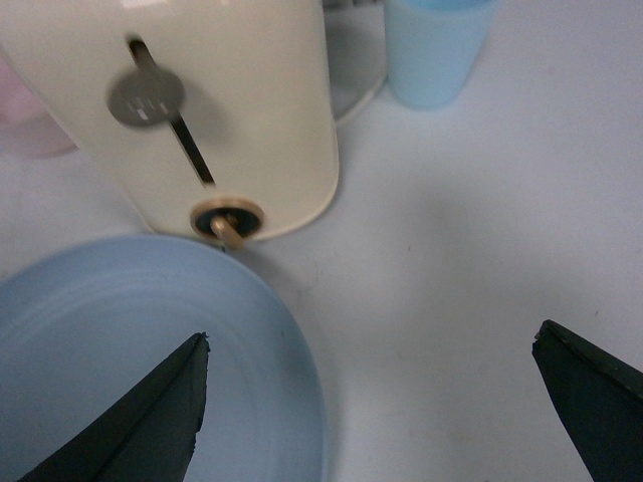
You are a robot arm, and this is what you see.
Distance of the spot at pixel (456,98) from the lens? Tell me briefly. 32.7 centimetres.
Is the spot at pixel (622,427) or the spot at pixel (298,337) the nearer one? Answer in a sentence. The nearer one is the spot at pixel (622,427).
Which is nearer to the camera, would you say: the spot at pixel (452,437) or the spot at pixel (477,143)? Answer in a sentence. The spot at pixel (452,437) sits closer.
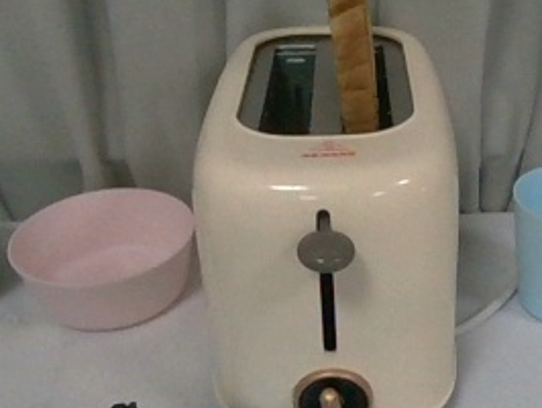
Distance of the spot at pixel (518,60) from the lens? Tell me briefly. 54.7 centimetres.
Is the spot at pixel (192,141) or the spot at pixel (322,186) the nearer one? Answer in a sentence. The nearer one is the spot at pixel (322,186).
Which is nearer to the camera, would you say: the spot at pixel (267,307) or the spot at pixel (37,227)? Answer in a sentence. The spot at pixel (267,307) sits closer.
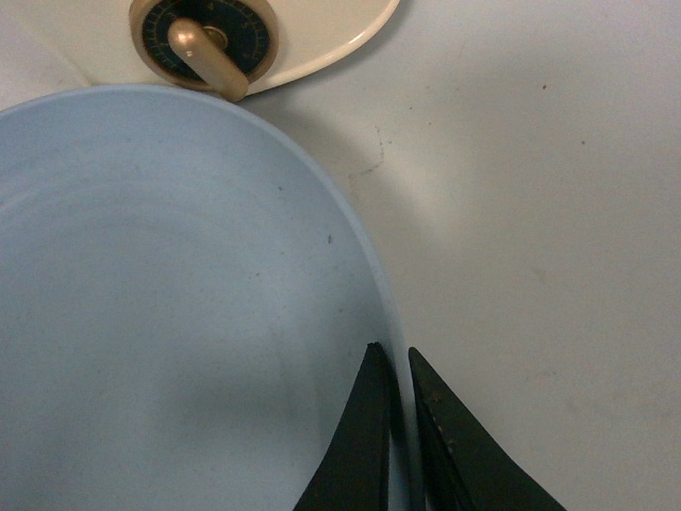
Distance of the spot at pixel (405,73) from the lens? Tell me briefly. 16.4 centimetres.
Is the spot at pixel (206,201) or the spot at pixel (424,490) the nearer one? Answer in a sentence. The nearer one is the spot at pixel (424,490).
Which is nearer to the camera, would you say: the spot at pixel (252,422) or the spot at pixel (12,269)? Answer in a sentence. The spot at pixel (252,422) sits closer.
